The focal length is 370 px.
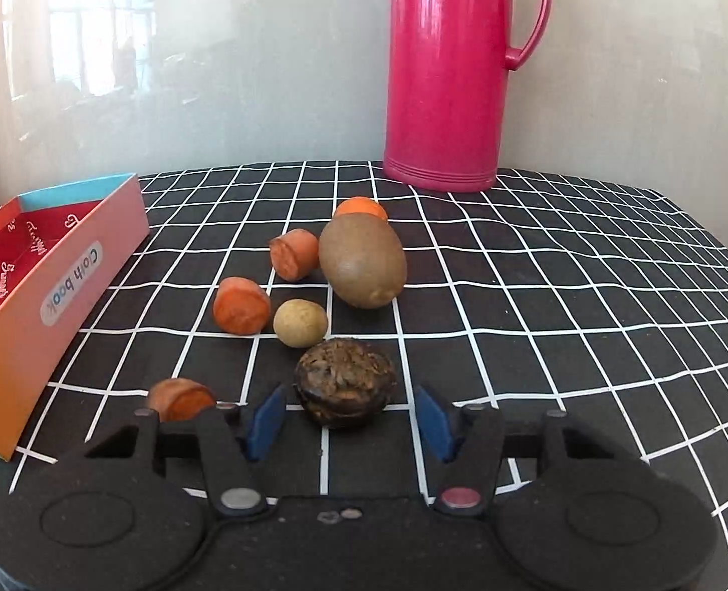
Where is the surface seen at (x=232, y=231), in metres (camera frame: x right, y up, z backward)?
(-0.107, 0.052, -0.289)

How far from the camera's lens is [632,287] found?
24.4cm

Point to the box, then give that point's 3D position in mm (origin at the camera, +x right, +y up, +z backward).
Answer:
[85,284], at (-181, 8, -194)

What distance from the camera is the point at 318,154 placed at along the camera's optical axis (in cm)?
46.1

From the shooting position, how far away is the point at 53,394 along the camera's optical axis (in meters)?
0.147

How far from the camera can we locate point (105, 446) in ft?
0.218

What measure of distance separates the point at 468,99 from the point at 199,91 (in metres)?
0.332

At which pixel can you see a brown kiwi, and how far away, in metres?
(362, 261), 0.194 metres

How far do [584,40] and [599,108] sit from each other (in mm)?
105

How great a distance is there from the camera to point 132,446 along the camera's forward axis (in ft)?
0.240

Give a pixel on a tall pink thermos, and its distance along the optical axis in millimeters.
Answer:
(449,74), 307 millimeters

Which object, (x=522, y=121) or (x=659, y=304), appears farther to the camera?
(x=522, y=121)

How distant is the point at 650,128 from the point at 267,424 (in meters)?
0.662

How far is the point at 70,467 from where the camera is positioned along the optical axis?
5.1 centimetres

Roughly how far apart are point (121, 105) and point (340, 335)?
0.475m

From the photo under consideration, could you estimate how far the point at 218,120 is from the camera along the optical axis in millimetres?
424

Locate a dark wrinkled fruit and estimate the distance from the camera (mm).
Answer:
[344, 382], 128 mm

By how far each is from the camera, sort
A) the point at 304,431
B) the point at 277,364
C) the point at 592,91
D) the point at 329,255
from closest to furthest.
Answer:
1. the point at 304,431
2. the point at 277,364
3. the point at 329,255
4. the point at 592,91

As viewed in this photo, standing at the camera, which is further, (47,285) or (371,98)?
(371,98)

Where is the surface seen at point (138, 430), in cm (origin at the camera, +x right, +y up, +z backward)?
(-5.5, -3.3, -7.5)

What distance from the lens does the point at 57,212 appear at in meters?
0.263

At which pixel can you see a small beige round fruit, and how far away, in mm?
(301, 323), 174 mm
